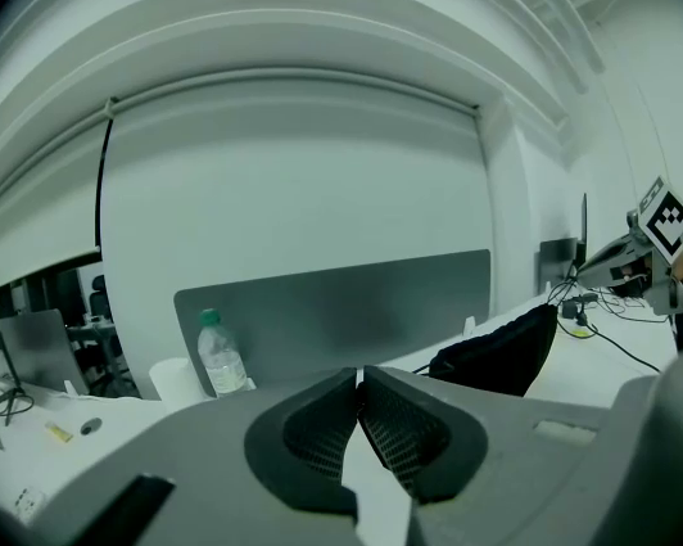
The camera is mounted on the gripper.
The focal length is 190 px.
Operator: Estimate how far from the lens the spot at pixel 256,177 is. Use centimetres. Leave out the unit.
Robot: 57.0
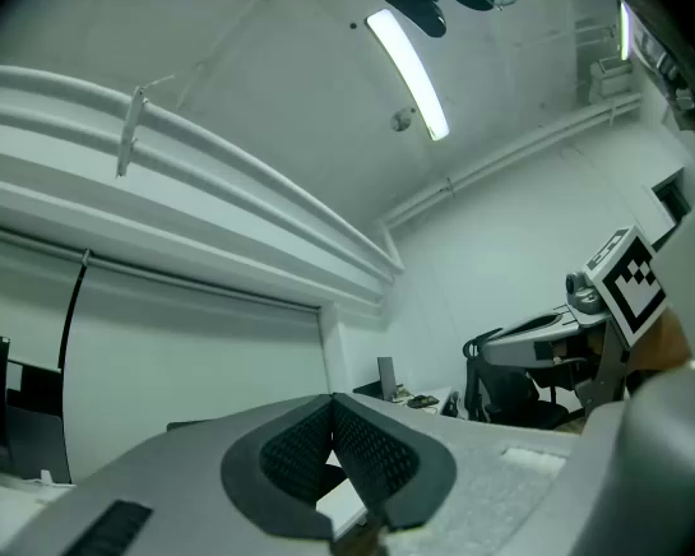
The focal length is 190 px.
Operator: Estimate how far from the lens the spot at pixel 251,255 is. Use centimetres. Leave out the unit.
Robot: 125.8
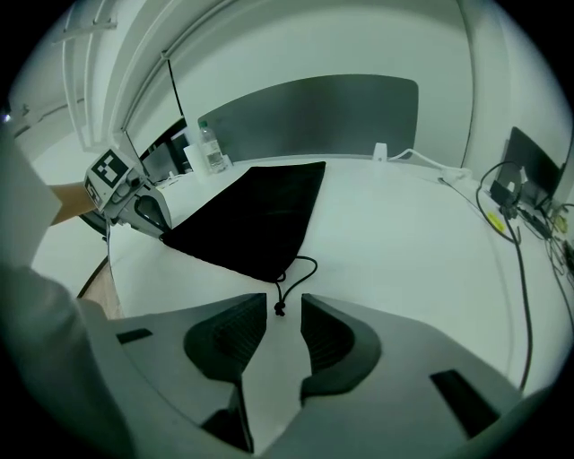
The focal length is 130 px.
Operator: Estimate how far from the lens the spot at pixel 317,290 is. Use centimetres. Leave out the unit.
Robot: 12.1
